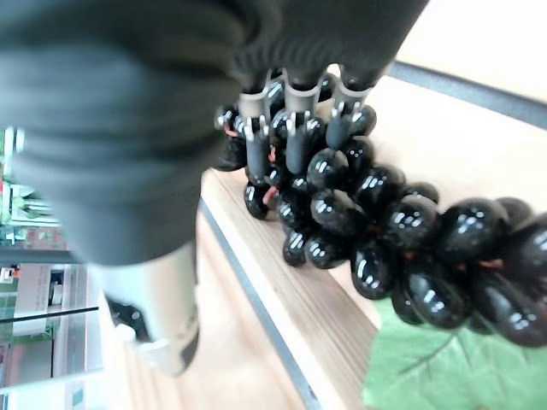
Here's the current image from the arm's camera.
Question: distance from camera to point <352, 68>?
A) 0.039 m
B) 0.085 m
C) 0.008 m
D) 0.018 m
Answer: B

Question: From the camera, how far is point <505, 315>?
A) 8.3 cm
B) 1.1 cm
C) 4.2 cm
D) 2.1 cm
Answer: A

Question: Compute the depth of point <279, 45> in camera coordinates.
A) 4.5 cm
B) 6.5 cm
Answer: B

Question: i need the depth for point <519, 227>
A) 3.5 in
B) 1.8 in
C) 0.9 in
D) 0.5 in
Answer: A

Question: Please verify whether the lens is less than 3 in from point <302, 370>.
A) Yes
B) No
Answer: B

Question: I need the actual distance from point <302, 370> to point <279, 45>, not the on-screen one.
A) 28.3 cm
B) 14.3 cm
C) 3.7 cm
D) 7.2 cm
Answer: B

